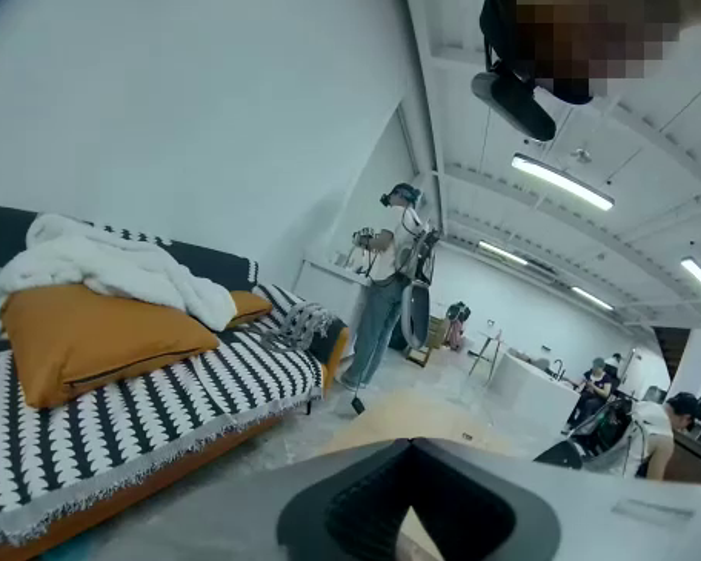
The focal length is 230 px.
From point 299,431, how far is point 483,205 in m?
4.074

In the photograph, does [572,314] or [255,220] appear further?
[572,314]

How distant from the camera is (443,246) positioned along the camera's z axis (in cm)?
439.1

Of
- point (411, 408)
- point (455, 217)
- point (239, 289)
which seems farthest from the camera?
point (455, 217)

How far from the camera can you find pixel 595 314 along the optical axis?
2.929 meters

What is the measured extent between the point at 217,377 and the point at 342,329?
0.553m

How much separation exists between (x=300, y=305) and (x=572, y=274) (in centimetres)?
470.2

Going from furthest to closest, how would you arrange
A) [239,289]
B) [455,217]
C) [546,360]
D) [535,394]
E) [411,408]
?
[455,217]
[546,360]
[535,394]
[239,289]
[411,408]

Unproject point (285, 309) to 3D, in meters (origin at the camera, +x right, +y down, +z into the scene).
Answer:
(-0.315, 0.134, 1.129)

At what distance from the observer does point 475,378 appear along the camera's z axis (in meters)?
2.974

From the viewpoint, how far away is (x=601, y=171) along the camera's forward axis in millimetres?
1468

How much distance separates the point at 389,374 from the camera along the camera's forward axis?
2142 millimetres

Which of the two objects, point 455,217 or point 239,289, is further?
point 455,217

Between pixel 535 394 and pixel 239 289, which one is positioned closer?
pixel 239 289

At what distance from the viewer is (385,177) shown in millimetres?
2537

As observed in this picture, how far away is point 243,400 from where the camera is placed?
0.587 meters

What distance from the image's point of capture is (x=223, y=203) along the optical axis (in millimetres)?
1047

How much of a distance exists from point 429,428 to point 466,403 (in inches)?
74.85

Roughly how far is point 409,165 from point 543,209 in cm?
193.2

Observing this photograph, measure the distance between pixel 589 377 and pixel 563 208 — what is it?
2451 mm

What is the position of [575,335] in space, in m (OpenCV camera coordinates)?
(4.208, 0.903, 3.049)

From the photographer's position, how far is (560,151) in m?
1.694

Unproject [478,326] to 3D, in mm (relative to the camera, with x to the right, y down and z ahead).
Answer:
(2403, 830, 3891)
